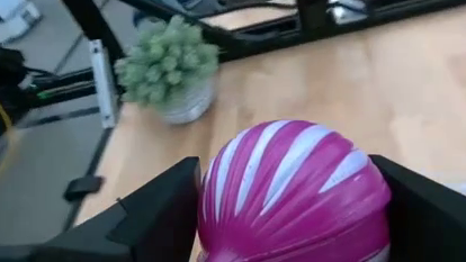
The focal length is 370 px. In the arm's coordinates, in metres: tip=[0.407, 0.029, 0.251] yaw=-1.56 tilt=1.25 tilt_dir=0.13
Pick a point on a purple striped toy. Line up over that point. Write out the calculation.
Purple striped toy: pixel (296, 192)
Spot straight below the gripper: (282, 172)
Error right in the image: about 0.006 m
Error up in the image: about -0.023 m
Image right, in the arm's axes = (cos(yaw), sin(yaw)) = (cos(-1.56), sin(-1.56)) = (0.011, -1.000)
Image up, in the arm's axes = (-sin(yaw), cos(yaw)) = (1.000, 0.011)
Move = error right * image right + error up * image up = 0.006 * (0.011, -1.000) + (-0.023) * (1.000, 0.011) = (-0.023, -0.006) m
New position = tip + move = (0.407, 0.029) + (-0.023, -0.006) = (0.384, 0.023) m
Length of the move = sqrt((-0.023)^2 + (-0.006)^2) = 0.024 m
Already lined up (within 0.02 m)? 0.024 >= 0.02, so no
